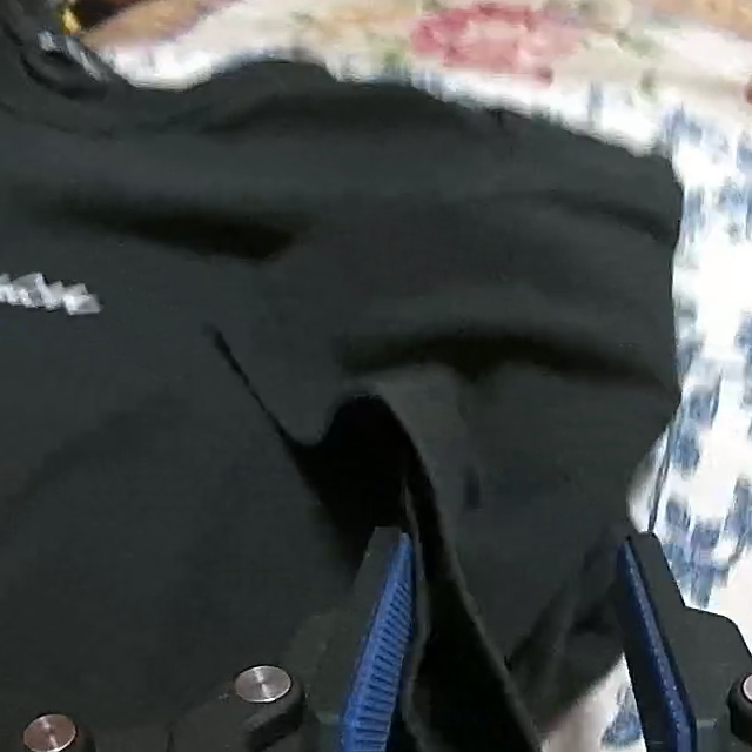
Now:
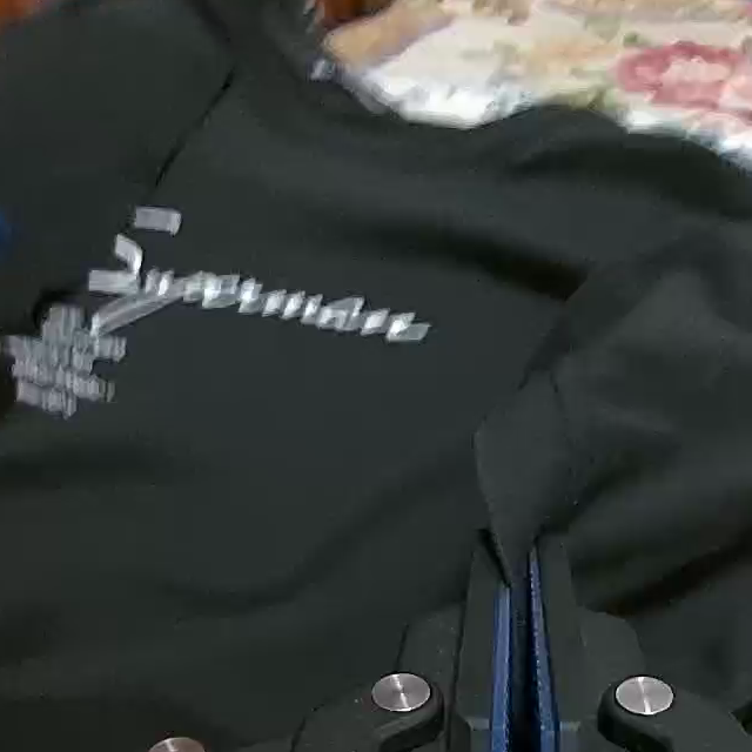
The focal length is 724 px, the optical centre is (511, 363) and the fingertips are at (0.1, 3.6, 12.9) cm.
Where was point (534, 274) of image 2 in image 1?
[231, 237]
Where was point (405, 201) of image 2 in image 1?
[114, 170]
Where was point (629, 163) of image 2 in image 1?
[333, 114]
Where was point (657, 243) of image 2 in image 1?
[367, 195]
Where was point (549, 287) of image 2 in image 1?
[247, 249]
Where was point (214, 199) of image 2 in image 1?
out of view
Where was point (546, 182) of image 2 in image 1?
[248, 141]
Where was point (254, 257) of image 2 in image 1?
out of view
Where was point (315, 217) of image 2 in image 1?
[22, 193]
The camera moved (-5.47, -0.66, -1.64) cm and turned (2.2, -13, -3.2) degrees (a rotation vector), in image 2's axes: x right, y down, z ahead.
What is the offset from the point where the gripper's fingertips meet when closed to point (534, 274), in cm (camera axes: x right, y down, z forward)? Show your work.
Match in image 1: (231, 237)
Lens distortion: too large to triangulate
Depth by eye ~ 26.2 cm
Right of the camera = (x - centre x) * depth / focal length = (534 - 511) * 26.2 / 724 = 0.8 cm
Down from the camera = (y - centre y) * depth / focal length = (274 - 363) * 26.2 / 724 = -3.2 cm
From the fingertips = (right, down, depth) - fingertips = (0.8, -3.2, 26.2) - (0.1, 3.6, 12.9) = (0.7, -6.8, 13.3) cm
Between the fingers? no
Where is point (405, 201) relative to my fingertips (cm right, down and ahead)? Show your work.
Match in image 1: (114, 170)
Lens distortion: too large to triangulate
Depth by eye ~ 29.4 cm
Right of the camera ~ -4.4 cm
Down from the camera ~ -6.7 cm
From the fingertips = (right, down, depth) - fingertips = (-4.4, -6.7, 29.4) - (0.1, 3.6, 12.9) = (-4.5, -10.3, 16.5) cm
Between the fingers? no
